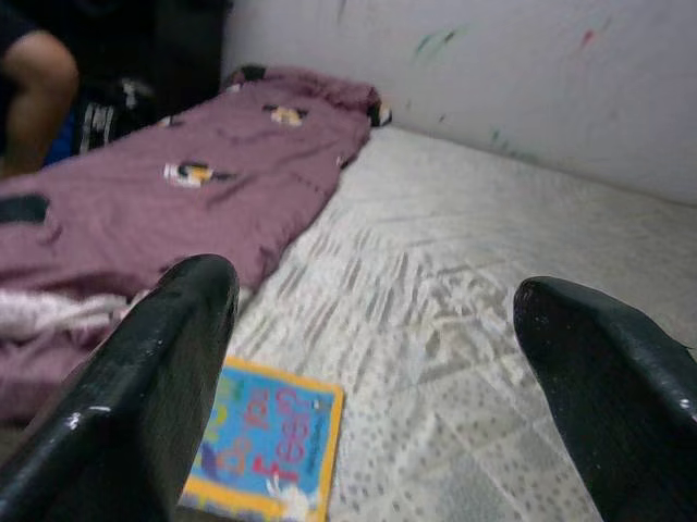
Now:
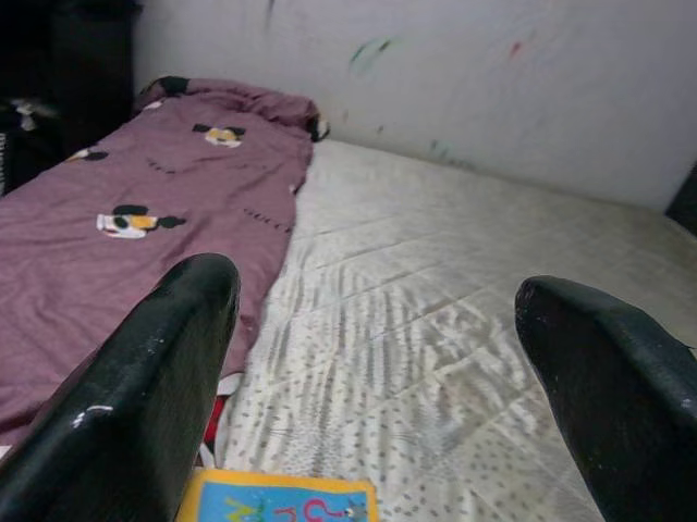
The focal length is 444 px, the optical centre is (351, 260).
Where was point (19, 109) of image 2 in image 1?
[125, 88]
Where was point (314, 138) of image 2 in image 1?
[375, 124]
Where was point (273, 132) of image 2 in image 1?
[335, 114]
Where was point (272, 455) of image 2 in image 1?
[263, 355]
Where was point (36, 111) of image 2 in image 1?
[137, 89]
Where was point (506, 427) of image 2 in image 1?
[491, 374]
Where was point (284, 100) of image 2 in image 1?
[348, 87]
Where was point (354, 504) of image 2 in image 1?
[322, 400]
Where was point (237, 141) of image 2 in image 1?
[299, 121]
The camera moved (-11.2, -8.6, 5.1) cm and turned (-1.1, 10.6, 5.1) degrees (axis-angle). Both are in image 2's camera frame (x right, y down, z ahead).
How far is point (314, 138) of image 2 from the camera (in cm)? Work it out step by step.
Match in image 1: (375, 124)
Lens distortion: small
Without the rotation = (375, 124) rotated by (1.1, -10.6, -5.1) degrees = (280, 115)
Disparity in x = 280 - 314 = -34 px
Pixels from centre = 280 - 351 = -71 px
Depth = (focal length * move right - pixels from centre * move ahead) / disparity = (444 * (-11.2) - (-71) * 5.1) / (-34) = (-4972.8 - (-362.1)) / (-34) = -4610.7 / (-34) = 135.6 cm
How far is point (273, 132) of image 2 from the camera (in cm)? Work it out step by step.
Match in image 1: (335, 114)
Lens distortion: small
Without the rotation = (335, 114) rotated by (1.1, -10.6, -5.1) degrees = (237, 106)
Disparity in x = 237 - 273 = -36 px
Pixels from centre = 237 - 351 = -114 px
Depth = (focal length * move right - pixels from centre * move ahead) / disparity = (444 * (-11.2) - (-114) * 5.1) / (-36) = (-4972.8 - (-581.4)) / (-36) = -4391.4 / (-36) = 122.0 cm
